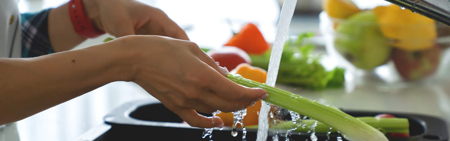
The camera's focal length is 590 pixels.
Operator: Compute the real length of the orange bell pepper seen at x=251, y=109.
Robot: approx. 78 mm
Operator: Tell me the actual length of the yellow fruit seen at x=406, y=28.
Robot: approx. 109 mm
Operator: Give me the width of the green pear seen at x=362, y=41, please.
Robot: approx. 75 mm
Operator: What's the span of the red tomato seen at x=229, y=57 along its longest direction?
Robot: approx. 71 mm
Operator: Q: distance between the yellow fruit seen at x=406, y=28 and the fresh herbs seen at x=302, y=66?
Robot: approx. 182 mm
